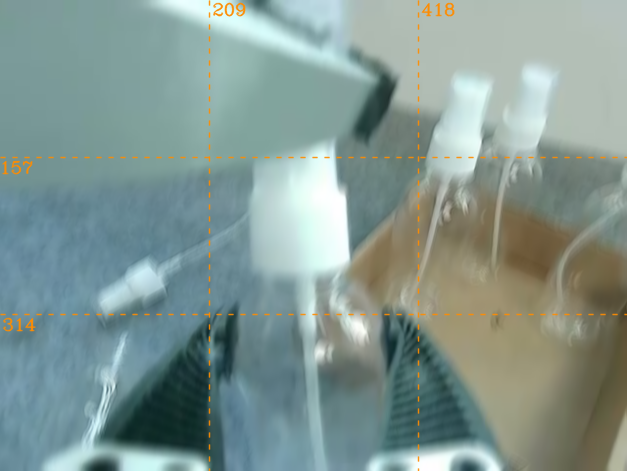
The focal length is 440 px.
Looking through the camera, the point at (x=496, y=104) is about 43.3cm away.
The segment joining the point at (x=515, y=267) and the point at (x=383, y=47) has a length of 27.1cm.
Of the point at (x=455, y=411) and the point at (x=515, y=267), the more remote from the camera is the point at (x=515, y=267).
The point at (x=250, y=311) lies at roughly 10.9cm from the camera.
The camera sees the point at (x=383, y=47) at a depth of 45.5cm.
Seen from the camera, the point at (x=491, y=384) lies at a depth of 24.4cm.
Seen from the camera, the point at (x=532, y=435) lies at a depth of 22.4cm.
